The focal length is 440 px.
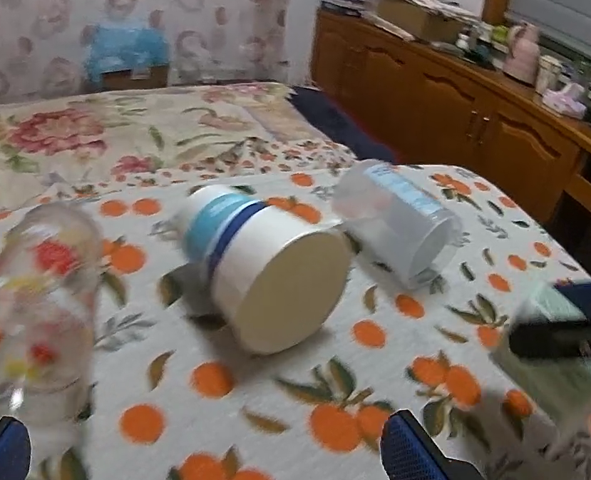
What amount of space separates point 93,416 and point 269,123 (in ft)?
3.694

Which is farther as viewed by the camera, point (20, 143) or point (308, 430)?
point (20, 143)

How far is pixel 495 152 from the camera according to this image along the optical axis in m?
1.404

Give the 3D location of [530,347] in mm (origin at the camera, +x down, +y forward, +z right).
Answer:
(43, 173, 108)

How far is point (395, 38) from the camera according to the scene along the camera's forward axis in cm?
170.6

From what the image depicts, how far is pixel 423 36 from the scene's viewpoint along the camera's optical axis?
1618 millimetres

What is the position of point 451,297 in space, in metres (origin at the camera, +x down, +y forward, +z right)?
(0.037, 0.296, 0.112)

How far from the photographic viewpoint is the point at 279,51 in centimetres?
211.1

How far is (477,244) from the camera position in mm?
362

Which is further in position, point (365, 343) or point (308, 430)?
point (365, 343)

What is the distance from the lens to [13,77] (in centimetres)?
158.1

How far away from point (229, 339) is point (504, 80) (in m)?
1.621

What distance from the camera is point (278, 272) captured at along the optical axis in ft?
0.643

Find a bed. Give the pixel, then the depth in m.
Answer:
(78, 144), 0.957 m

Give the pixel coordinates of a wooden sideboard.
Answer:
(492, 124)

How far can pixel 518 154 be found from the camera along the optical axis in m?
1.320

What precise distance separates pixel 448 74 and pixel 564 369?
159.3 centimetres

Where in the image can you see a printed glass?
(38, 317)

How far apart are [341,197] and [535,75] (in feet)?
5.291

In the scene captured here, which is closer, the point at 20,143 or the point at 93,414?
the point at 93,414
